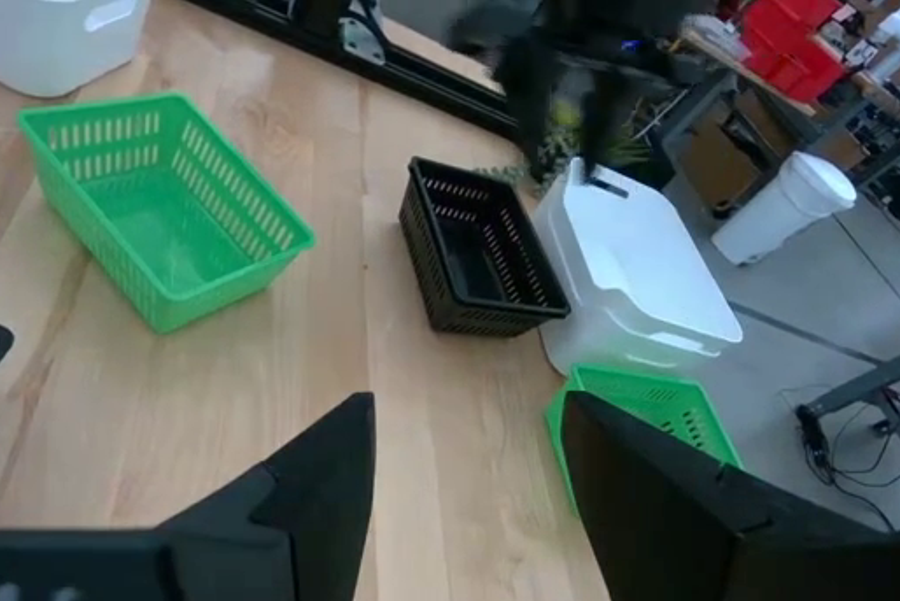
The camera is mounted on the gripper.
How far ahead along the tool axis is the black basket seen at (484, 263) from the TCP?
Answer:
409 millimetres.
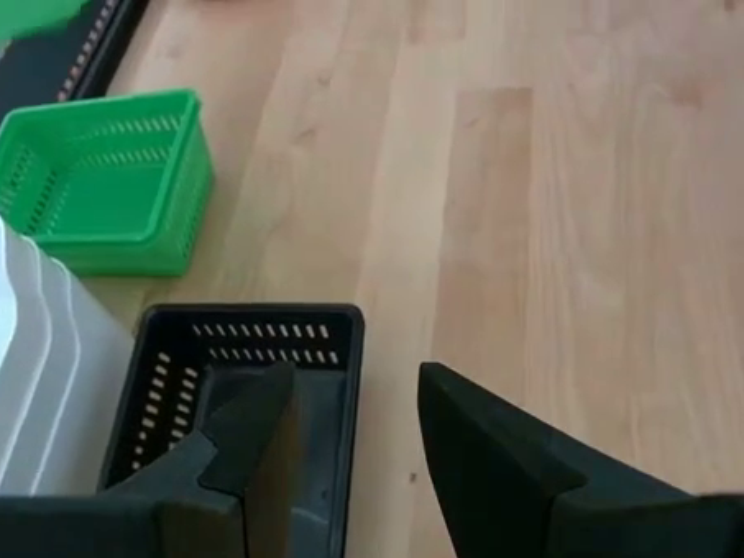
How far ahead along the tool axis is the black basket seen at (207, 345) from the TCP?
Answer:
175 millimetres.
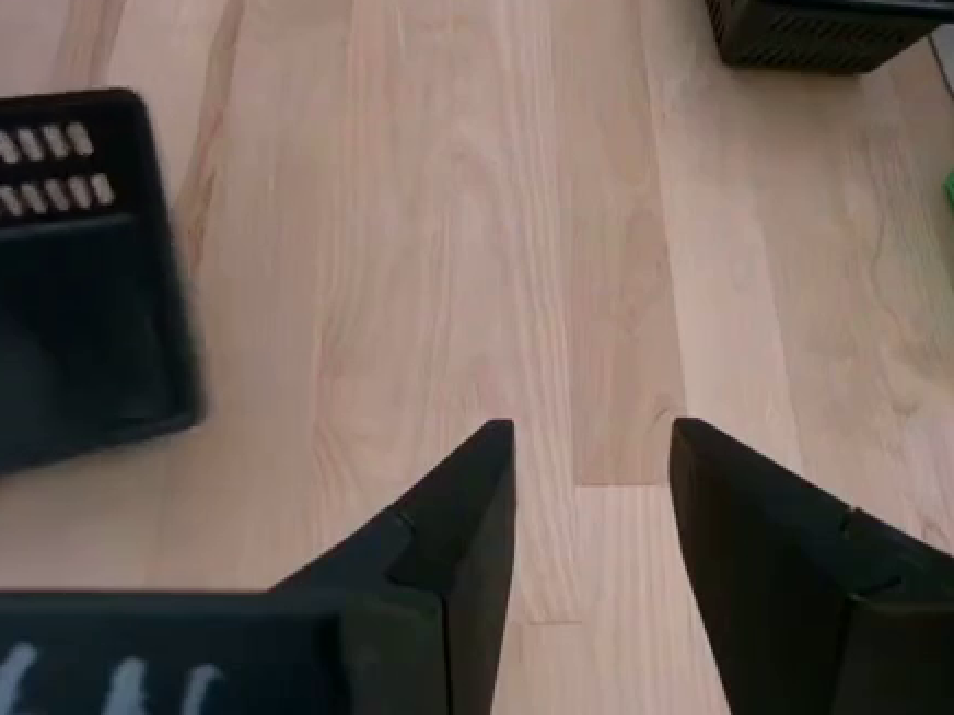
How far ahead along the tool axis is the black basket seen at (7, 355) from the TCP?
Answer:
114 millimetres.
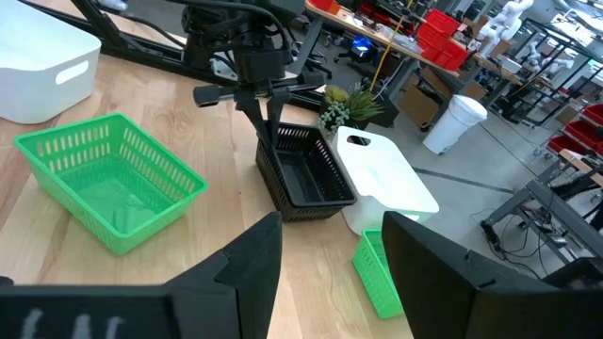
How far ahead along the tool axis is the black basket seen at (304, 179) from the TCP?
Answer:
374 millimetres.
